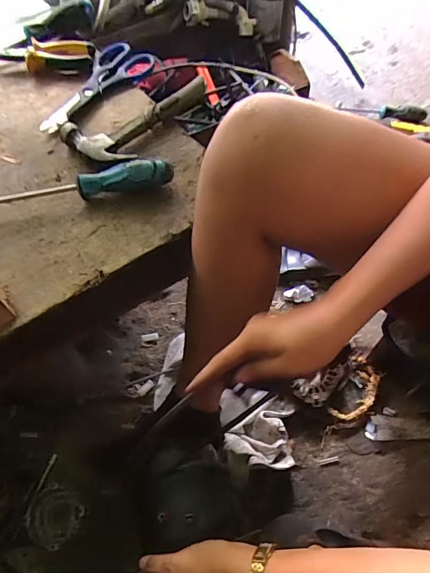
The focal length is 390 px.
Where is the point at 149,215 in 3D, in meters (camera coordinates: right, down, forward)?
(-0.077, -0.075, 0.477)

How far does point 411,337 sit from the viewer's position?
539mm

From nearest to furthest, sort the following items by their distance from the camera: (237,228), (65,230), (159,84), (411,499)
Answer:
(237,228)
(65,230)
(411,499)
(159,84)

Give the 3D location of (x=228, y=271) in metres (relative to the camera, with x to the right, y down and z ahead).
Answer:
(0.013, -0.010, 0.443)

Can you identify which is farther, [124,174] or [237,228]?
[124,174]

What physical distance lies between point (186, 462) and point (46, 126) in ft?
1.558

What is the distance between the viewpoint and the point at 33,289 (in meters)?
0.418

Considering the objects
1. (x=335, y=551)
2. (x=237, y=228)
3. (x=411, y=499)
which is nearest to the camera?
(x=335, y=551)

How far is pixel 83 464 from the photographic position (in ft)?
2.027

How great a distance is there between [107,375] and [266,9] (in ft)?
2.952

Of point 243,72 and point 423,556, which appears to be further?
point 243,72

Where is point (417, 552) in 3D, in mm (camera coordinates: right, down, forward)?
(162, 215, 286)

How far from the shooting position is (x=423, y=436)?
2.065 feet

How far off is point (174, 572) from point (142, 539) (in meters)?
0.259

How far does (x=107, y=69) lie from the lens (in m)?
0.624

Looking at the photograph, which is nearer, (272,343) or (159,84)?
(272,343)

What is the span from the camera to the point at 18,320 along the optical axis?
0.392 m

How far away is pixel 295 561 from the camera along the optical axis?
315mm

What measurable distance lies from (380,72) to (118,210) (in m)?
1.074

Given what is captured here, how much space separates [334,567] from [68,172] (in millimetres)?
515

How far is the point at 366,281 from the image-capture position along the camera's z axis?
33.5cm

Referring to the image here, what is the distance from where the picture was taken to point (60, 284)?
42.0 centimetres

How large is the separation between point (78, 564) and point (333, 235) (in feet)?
1.896
